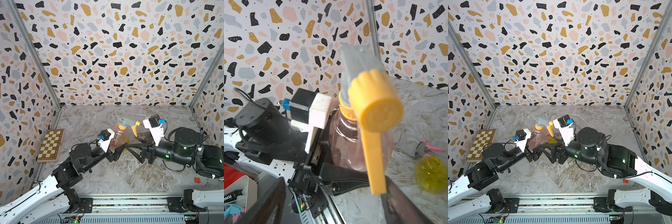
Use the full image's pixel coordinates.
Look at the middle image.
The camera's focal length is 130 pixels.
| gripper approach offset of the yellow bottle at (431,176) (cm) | 17.5 |
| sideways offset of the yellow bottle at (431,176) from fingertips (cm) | right: 27.1 |
